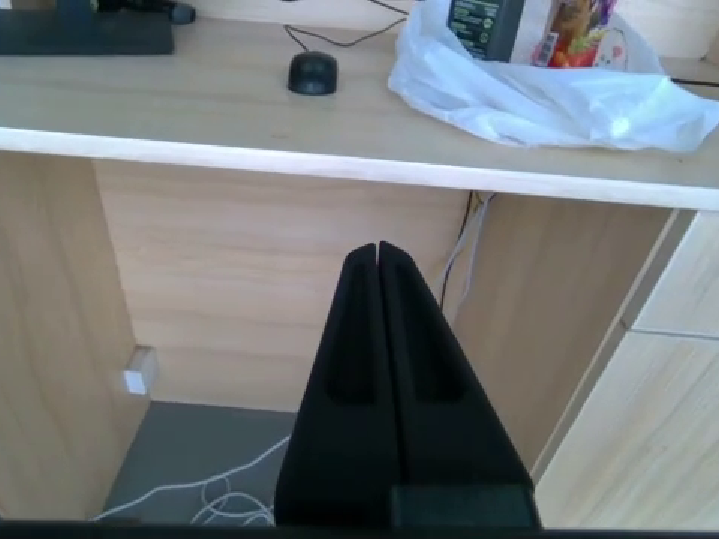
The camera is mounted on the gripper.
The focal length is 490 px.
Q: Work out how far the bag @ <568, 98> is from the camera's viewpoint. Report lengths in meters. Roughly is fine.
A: The camera is 0.36 meters from the bag @ <568, 98>.
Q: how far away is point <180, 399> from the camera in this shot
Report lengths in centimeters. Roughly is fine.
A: 130 centimeters or so.
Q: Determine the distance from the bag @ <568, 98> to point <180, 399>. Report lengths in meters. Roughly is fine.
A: That's roughly 1.23 meters.
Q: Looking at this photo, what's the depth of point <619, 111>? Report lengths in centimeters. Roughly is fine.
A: Close to 35 centimeters.
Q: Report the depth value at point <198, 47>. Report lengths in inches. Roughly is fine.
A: Roughly 24 inches.
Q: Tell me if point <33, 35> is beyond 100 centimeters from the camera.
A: No.
